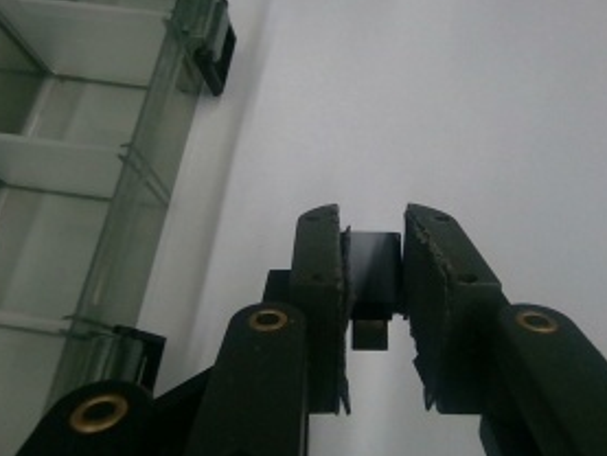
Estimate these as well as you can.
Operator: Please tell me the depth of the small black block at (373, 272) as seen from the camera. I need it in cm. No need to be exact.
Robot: approximately 9 centimeters
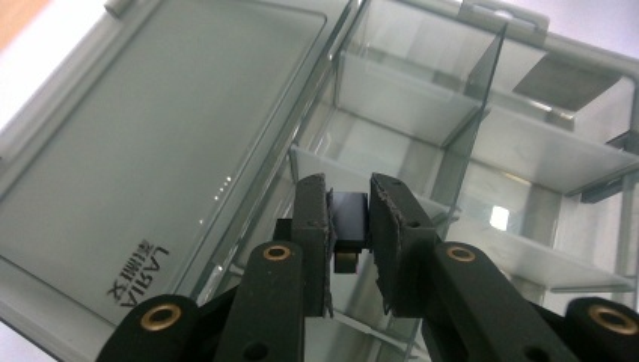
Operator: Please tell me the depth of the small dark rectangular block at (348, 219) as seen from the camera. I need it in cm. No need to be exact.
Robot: approximately 9 centimeters
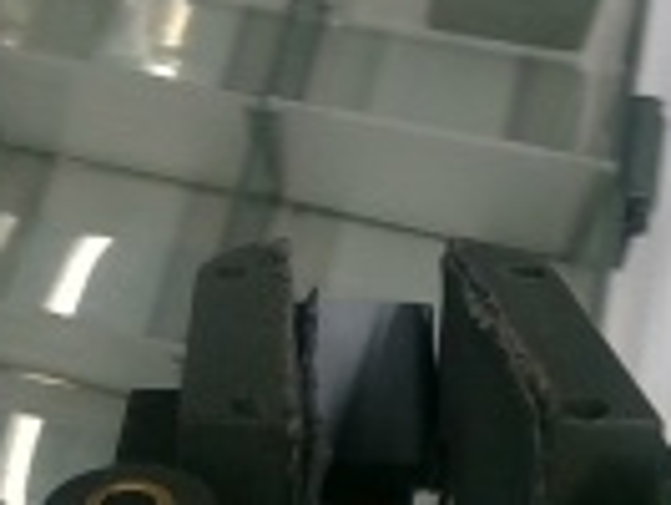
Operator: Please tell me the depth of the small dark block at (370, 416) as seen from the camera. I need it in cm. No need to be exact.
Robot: approximately 9 centimeters
